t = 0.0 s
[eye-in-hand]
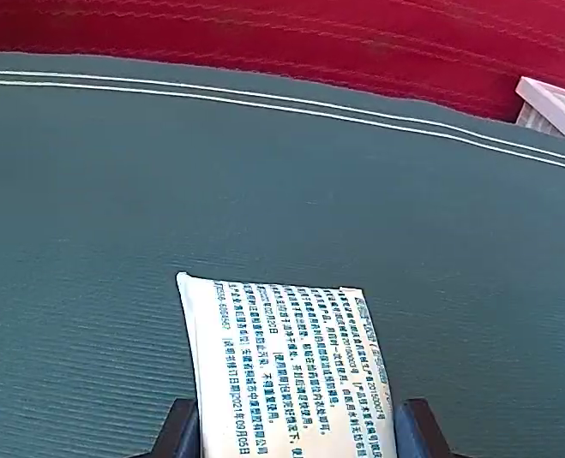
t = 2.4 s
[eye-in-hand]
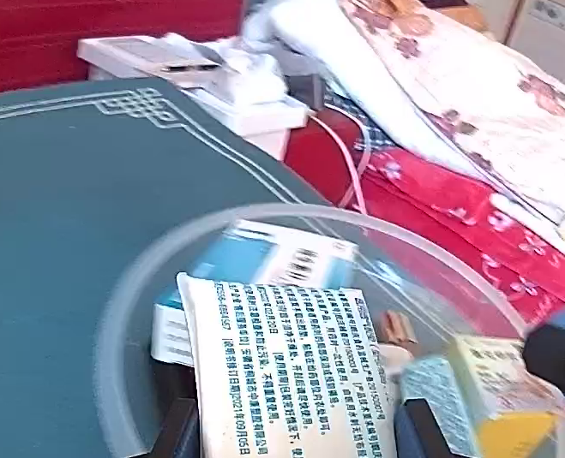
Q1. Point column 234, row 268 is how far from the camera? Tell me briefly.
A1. Its depth is about 220 mm.

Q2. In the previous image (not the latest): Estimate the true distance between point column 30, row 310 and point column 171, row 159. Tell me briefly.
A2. 115 mm

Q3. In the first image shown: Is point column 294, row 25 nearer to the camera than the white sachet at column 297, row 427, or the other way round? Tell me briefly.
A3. Going with the white sachet at column 297, row 427.

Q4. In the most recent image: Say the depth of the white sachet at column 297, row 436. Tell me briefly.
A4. The white sachet at column 297, row 436 sits about 107 mm away.

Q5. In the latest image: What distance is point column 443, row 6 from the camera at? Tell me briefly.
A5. About 2004 mm.

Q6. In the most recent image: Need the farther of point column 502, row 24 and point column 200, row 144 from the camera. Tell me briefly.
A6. The more distant is point column 502, row 24.

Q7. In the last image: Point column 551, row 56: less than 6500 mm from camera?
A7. Yes.

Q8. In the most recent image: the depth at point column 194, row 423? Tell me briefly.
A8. Depth: 104 mm.

